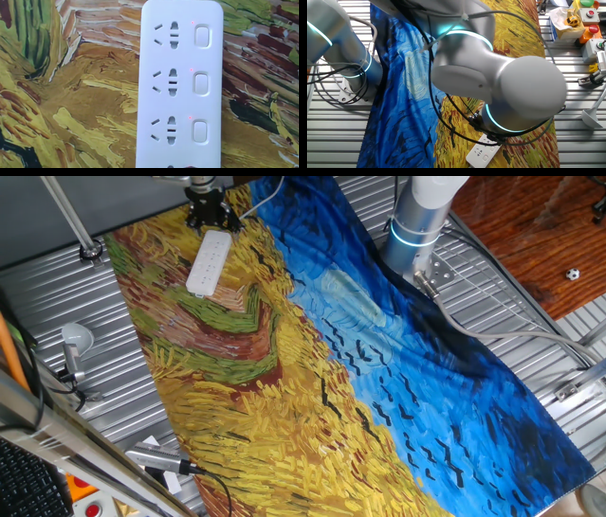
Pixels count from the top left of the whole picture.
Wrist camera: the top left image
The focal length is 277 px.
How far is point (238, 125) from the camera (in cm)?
27.1
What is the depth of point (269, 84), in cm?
27.4
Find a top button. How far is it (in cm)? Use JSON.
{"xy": [201, 36], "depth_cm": 24.8}
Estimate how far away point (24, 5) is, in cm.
27.2
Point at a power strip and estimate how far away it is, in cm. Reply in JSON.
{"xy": [179, 89], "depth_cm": 24.5}
